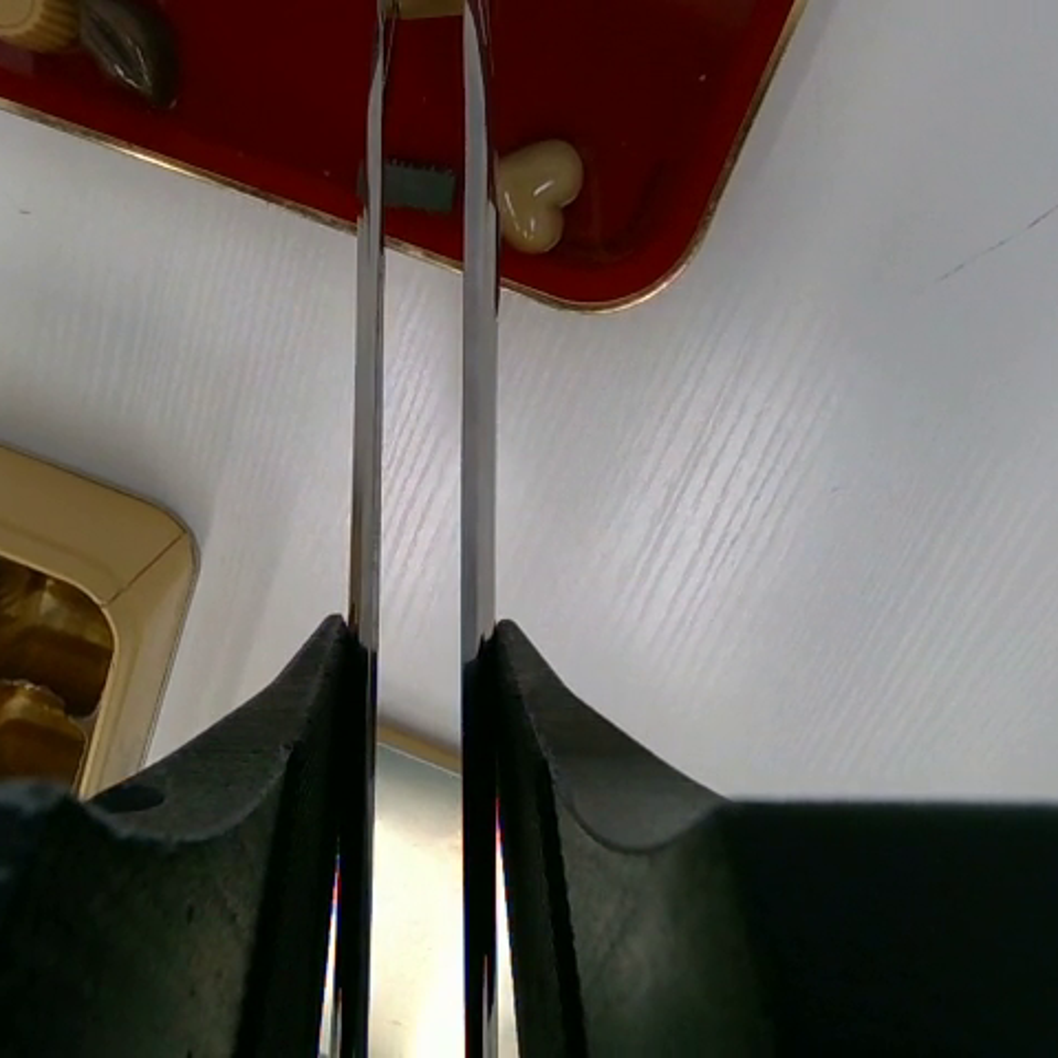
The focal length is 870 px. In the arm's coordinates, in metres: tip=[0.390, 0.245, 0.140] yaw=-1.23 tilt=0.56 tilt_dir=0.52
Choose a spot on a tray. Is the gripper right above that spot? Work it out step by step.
Tray: at (655, 133)
Where the gripper would land: (474, 464)
Offset right in the image: about 0.046 m
Offset up in the image: about 0.092 m
Image right, in the arm's axes = (cos(yaw), sin(yaw)) = (cos(-1.23), sin(-1.23)) = (0.334, -0.942)
Image up, in the arm's axes = (-sin(yaw), cos(yaw)) = (0.942, 0.334)
Move = offset right * image right + offset up * image up = 0.046 * (0.334, -0.942) + 0.092 * (0.942, 0.334) = (0.102, -0.013) m
New position = tip + move = (0.390, 0.245) + (0.102, -0.013) = (0.492, 0.232) m
Length of the move = sqrt(0.102^2 + (-0.013)^2) = 0.103 m
Lined up (within 0.02 m)? 0.103 >= 0.02, so no
